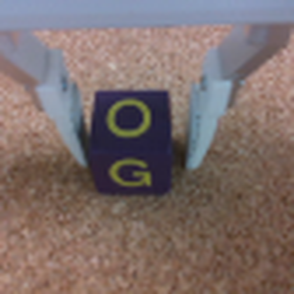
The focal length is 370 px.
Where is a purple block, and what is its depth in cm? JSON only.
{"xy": [131, 152], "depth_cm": 16.0}
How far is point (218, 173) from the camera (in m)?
0.182
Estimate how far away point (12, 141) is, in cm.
19.8
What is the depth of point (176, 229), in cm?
16.5
